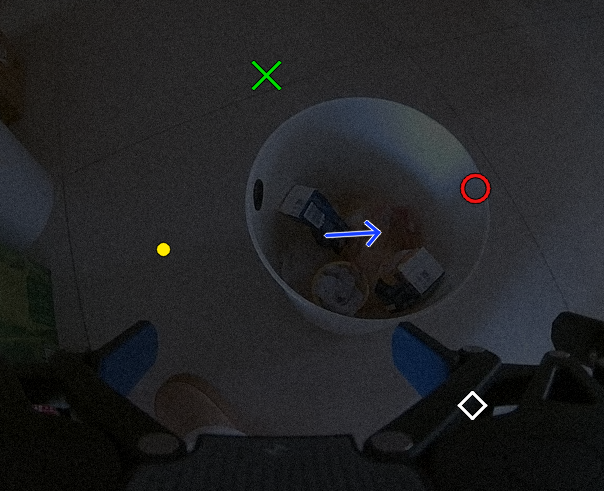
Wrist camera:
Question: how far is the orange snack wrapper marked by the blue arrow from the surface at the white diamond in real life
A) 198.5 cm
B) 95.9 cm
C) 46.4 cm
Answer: C)

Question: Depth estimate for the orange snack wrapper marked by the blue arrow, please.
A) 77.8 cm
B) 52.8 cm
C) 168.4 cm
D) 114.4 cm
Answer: B)

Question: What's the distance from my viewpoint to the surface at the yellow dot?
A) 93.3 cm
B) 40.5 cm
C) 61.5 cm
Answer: C)

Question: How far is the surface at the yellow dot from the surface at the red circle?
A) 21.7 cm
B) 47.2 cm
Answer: B)

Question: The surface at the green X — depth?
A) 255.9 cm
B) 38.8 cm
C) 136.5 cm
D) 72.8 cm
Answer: D)

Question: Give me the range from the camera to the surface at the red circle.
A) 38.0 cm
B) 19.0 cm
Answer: A)

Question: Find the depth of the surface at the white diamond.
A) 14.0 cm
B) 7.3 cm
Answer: B)

